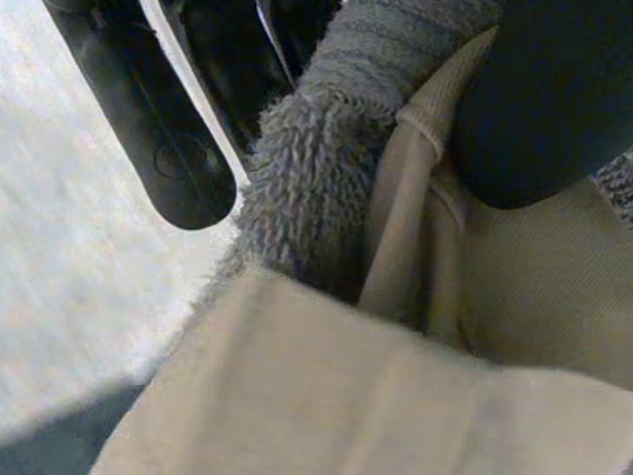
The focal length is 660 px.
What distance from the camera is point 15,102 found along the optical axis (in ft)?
2.007

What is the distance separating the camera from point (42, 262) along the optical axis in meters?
0.643

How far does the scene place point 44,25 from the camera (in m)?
0.612

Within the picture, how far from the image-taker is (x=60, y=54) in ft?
2.038

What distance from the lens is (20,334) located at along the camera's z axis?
25.38 inches

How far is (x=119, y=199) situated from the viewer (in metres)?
0.664

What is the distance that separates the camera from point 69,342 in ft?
2.182
